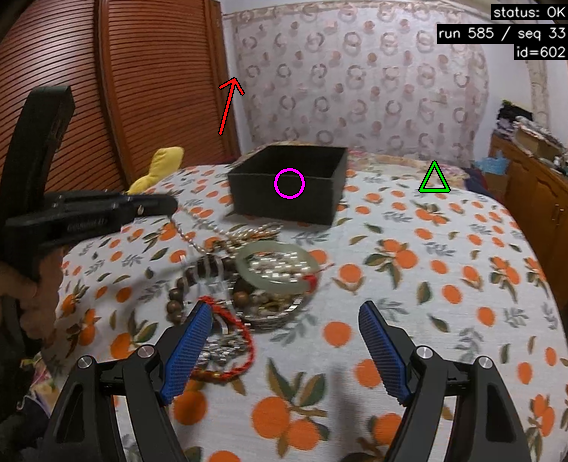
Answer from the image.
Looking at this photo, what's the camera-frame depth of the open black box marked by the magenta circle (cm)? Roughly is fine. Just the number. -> 24
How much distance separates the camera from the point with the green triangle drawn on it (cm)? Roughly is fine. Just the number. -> 102
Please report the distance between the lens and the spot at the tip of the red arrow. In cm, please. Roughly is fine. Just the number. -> 192
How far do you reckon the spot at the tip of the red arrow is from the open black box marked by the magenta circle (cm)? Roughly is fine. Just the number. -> 227
